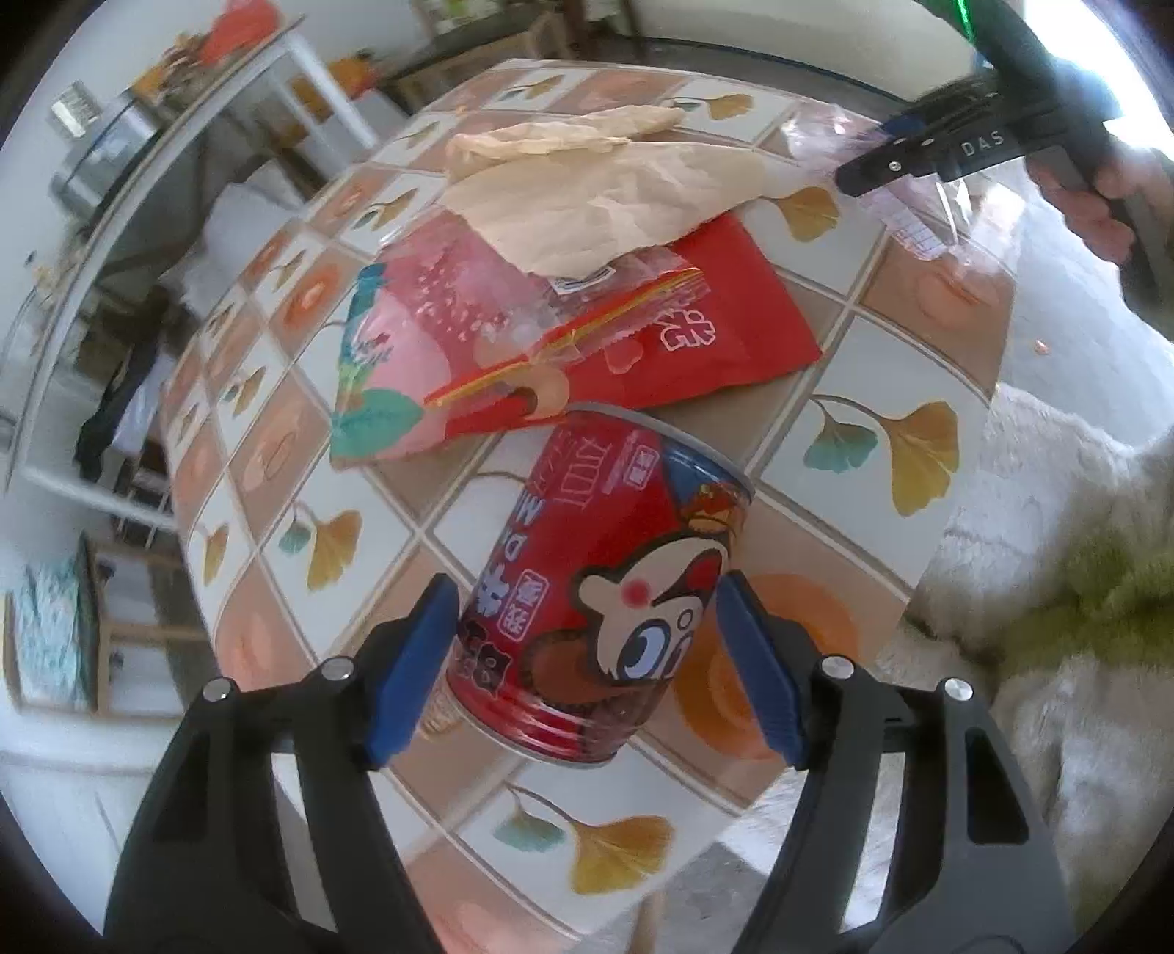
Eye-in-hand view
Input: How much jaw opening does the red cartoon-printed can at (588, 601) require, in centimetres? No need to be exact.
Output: 5 centimetres.
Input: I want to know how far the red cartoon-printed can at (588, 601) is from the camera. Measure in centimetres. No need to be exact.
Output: 9 centimetres.
